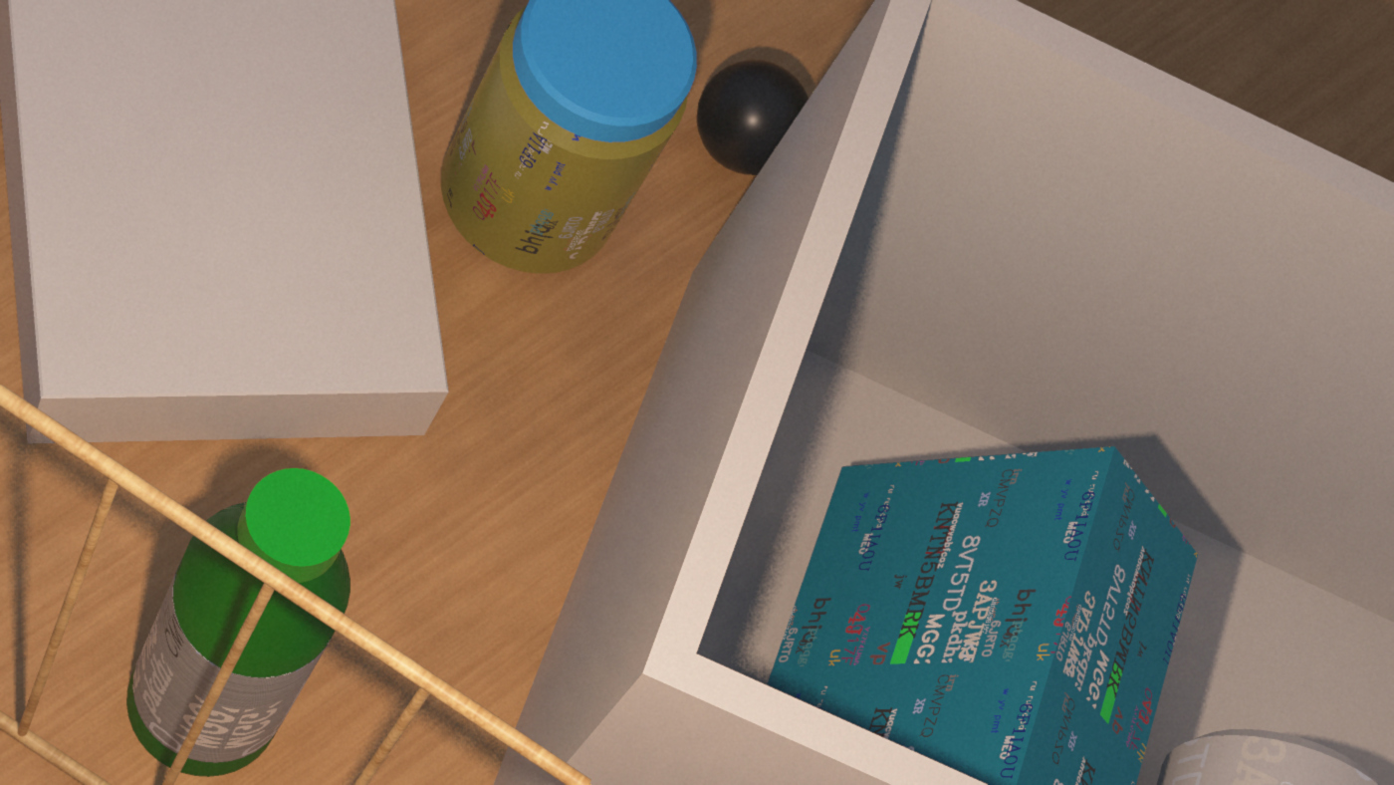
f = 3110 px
Guess how far the ball at pixel (748, 113) is from the lens. Give it in cm. Round it. Say it as you would aloud.
one hundred thirteen centimetres

Guess how far the bottle at pixel (214, 614) is from the lens. Give it in cm. Round it. Say it as you would aloud.
ninety centimetres

Guess how far the jar at pixel (567, 129) is from the lens. Give it in cm. Round it. Say it as you would aloud.
one hundred three centimetres

Guess how far the point at (966, 747) is from the lens. Give it in cm. Round it. Say it as you would aloud.
ninety-seven centimetres

